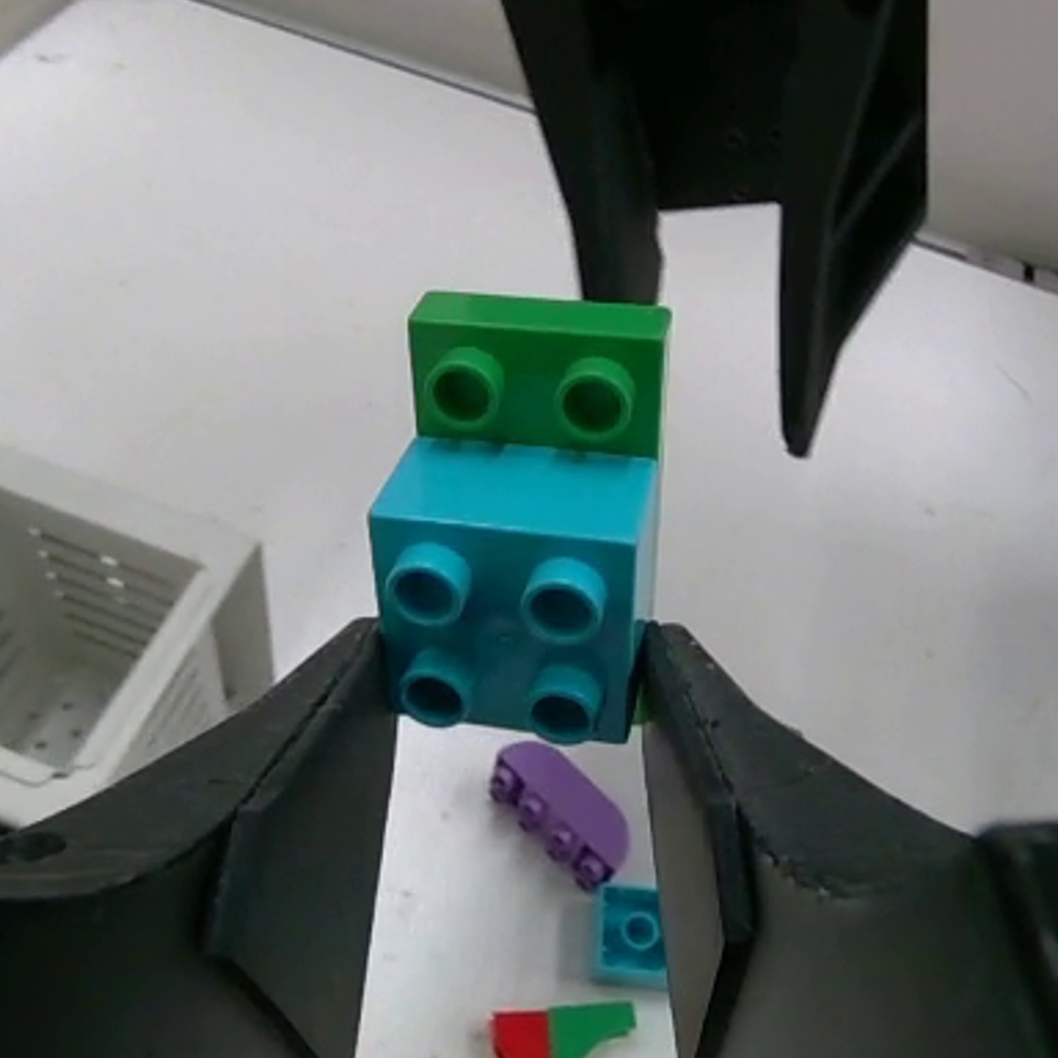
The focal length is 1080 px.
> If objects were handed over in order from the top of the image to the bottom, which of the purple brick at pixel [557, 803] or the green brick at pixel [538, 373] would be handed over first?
The green brick
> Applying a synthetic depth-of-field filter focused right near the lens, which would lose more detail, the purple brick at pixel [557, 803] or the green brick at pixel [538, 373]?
The purple brick
